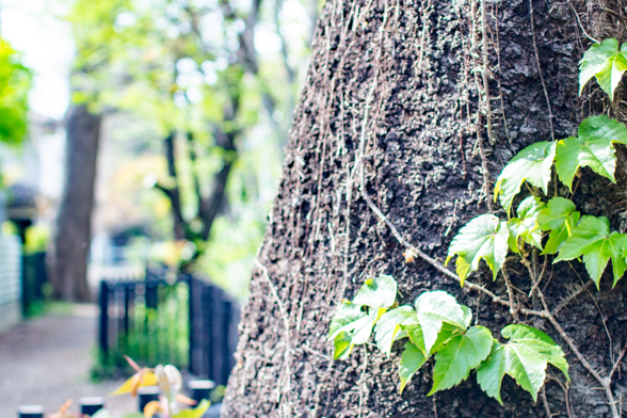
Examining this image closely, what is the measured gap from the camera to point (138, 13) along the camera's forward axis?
37.9ft

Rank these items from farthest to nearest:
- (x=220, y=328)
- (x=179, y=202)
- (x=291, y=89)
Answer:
(x=179, y=202)
(x=291, y=89)
(x=220, y=328)

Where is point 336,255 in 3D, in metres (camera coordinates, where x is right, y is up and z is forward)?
(0.05, -0.10, 1.60)

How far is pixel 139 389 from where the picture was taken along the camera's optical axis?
7.70ft

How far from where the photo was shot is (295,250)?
1.72m

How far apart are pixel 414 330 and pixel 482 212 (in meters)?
0.27

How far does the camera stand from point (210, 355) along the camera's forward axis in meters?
6.11

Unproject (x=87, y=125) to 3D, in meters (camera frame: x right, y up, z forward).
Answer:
(-5.76, 2.15, 19.77)

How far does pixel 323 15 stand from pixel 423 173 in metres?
0.54

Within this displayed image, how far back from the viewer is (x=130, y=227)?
48288 millimetres

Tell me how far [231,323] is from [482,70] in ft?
12.3

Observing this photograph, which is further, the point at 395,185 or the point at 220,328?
the point at 220,328

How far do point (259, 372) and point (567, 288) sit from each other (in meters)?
0.74

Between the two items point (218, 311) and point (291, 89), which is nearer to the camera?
point (218, 311)

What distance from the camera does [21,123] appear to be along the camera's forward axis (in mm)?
9904

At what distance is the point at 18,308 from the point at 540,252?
1693cm

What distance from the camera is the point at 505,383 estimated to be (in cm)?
146

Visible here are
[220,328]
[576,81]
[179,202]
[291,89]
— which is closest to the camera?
[576,81]

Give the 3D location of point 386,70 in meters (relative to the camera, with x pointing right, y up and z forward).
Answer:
(0.15, 0.29, 1.56)

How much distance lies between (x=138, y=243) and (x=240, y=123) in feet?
85.3

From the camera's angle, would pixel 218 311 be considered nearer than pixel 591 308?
No

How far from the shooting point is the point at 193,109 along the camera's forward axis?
43.5ft

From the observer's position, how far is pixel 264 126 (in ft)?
52.7
